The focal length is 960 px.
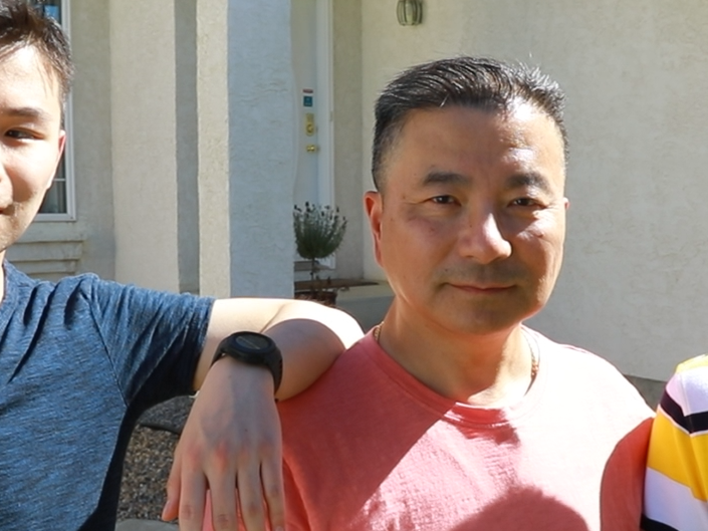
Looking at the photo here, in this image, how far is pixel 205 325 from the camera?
184 centimetres

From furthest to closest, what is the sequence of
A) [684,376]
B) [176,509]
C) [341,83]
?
1. [341,83]
2. [684,376]
3. [176,509]

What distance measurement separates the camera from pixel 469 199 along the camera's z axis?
1406mm

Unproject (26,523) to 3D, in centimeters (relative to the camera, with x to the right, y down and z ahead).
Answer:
(-52, 41, 152)

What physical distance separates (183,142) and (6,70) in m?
6.10

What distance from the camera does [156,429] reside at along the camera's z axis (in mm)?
6304

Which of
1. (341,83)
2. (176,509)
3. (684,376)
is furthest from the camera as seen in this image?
(341,83)

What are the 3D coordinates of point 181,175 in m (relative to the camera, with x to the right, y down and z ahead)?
(-1.37, -0.72, 7.62)

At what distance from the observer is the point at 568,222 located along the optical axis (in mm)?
7051

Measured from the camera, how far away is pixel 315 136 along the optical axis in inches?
341

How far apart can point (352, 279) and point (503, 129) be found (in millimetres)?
7264

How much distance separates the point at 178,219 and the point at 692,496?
6531 mm

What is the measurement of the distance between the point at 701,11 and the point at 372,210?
5.21 m

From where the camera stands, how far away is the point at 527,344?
1620mm

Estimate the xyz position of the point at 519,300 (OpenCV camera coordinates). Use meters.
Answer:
(0.24, 0.05, 1.41)

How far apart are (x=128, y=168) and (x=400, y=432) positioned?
7.53m

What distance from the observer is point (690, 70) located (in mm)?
6099

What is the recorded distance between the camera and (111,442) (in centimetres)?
167

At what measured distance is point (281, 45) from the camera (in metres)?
6.17

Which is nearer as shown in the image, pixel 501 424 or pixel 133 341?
pixel 501 424

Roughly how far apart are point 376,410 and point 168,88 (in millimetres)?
6596

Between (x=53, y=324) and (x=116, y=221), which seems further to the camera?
(x=116, y=221)

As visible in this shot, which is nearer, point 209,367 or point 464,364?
point 464,364
